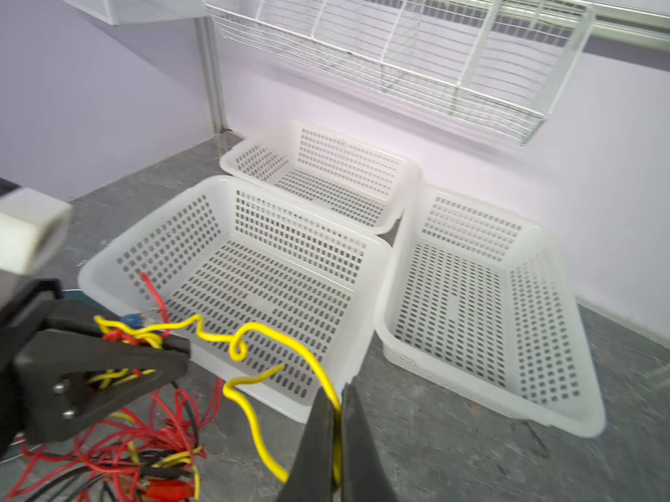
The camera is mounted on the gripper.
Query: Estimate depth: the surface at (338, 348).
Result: 421 millimetres
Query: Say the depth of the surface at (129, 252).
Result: 384 millimetres
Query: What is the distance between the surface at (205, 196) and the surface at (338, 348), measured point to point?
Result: 325 millimetres
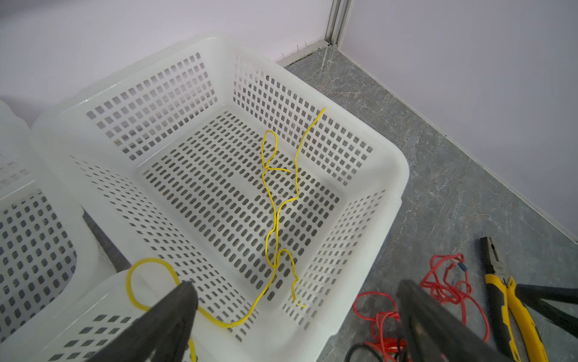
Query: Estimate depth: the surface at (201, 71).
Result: 319 millimetres
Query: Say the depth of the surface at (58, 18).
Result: 224 millimetres
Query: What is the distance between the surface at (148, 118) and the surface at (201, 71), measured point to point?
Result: 104 millimetres
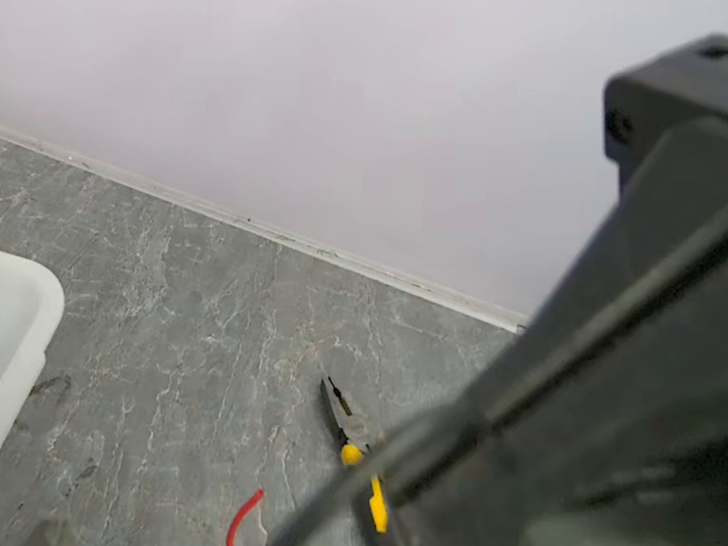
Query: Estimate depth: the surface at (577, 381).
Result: 106 millimetres
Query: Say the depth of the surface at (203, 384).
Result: 476 millimetres
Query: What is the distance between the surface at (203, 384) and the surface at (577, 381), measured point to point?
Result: 403 millimetres
